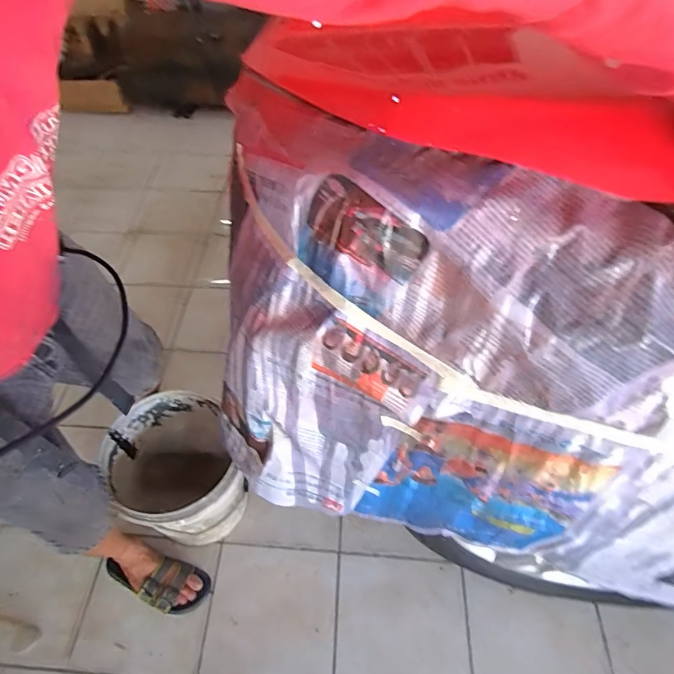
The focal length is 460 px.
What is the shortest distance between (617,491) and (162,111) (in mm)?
2548

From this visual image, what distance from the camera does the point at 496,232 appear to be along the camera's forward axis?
17.61 inches

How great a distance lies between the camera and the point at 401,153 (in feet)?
1.59

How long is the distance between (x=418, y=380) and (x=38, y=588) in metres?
1.12

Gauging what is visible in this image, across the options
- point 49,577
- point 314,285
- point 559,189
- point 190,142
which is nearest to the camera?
point 559,189

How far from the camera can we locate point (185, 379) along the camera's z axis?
136.8 centimetres

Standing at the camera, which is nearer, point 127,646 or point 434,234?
point 434,234

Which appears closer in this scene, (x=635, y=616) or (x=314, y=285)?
(x=314, y=285)

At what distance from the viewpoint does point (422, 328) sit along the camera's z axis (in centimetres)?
52.7

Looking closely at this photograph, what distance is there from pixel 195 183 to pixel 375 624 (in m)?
1.80

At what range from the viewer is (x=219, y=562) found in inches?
42.68

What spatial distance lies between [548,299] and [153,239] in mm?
1716

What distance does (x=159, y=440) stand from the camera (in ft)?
3.58

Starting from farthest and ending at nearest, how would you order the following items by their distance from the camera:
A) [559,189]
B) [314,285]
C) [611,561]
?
[611,561]
[314,285]
[559,189]

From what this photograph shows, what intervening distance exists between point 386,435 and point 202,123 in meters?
2.20

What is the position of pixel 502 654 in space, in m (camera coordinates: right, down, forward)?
(0.353, 0.680, 0.968)

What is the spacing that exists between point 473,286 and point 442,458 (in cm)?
30.1

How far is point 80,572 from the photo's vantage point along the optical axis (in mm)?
1078

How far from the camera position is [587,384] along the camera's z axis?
0.45 metres

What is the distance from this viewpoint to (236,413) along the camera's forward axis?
0.84 meters

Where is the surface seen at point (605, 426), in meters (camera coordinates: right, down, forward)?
(0.276, 0.093, 0.487)

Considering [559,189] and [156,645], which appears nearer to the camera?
[559,189]

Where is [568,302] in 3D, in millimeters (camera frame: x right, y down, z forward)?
(212, -30, 437)
